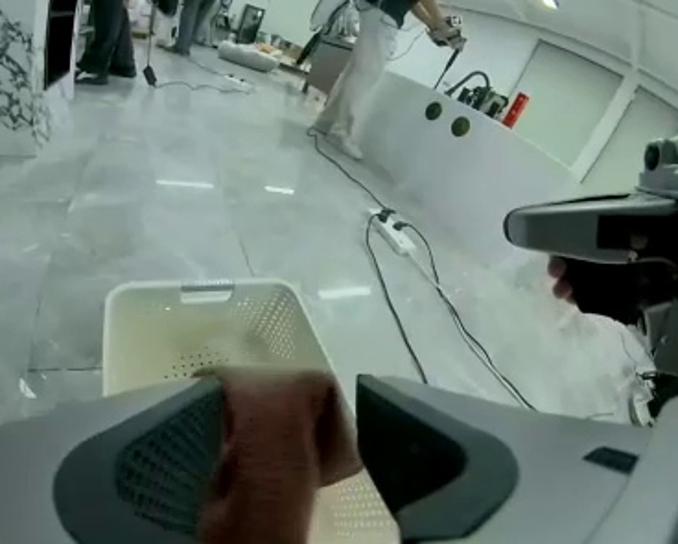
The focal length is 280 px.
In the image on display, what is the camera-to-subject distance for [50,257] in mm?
343

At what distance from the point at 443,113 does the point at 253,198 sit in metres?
1.210

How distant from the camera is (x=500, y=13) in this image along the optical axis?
3.418 metres

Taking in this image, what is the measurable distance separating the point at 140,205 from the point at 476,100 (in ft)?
5.281

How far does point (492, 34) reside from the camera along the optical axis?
366.5 cm

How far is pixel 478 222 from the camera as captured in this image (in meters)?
1.360

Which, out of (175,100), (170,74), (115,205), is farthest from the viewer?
(170,74)

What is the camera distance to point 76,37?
0.494m

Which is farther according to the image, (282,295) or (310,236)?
(310,236)

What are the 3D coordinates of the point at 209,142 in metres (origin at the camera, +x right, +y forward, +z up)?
(-0.502, 0.941, 0.508)

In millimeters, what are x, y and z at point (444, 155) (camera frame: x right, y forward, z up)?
(591, 1421, 611)

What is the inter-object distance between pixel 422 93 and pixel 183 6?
2945mm

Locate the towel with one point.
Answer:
[268,484]

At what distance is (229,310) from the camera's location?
370 millimetres

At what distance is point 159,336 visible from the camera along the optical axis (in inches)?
12.78

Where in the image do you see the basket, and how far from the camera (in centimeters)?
[135,318], 28.0 centimeters

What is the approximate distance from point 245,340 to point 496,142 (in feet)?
4.643

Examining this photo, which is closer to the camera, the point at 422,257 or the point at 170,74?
the point at 422,257

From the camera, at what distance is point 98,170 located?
545mm
